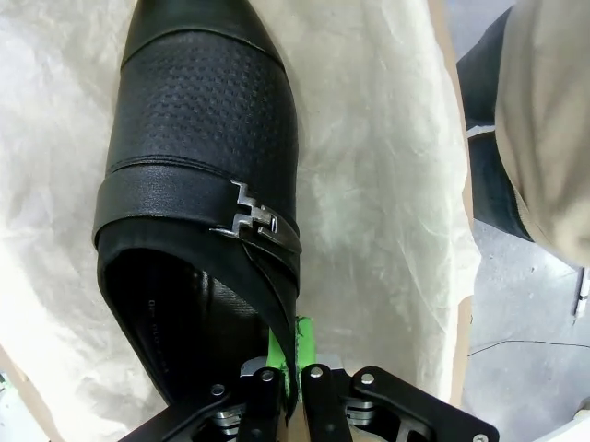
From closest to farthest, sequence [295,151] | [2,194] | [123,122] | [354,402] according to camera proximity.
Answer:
1. [354,402]
2. [123,122]
3. [295,151]
4. [2,194]

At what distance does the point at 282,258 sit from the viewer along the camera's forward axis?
0.120m

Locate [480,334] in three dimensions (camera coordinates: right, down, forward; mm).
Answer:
(799, 458, 1241)

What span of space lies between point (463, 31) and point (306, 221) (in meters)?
1.257

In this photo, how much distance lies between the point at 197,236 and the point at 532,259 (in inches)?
57.60

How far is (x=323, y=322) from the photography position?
261 millimetres

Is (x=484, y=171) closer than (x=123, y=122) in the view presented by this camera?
No

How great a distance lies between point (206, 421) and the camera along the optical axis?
85 millimetres

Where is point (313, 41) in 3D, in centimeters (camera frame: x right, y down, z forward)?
(1.4, -12.7, 20.7)

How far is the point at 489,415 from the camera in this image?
1.369 meters

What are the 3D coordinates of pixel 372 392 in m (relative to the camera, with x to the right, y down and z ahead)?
(0.023, 0.049, 0.089)

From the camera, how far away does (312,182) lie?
0.233 metres

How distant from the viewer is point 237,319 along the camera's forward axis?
0.140 meters

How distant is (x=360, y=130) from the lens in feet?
0.708

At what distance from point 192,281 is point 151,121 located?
0.224ft

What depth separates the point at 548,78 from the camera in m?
0.232

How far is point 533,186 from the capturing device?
0.299 m

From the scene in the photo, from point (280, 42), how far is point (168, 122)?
137 millimetres

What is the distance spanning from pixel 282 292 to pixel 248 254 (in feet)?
0.062

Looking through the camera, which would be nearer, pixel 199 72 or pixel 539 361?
pixel 199 72

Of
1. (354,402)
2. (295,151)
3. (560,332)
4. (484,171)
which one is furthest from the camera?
(560,332)

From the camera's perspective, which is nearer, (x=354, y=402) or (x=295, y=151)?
(x=354, y=402)

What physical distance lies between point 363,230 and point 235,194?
13.7cm
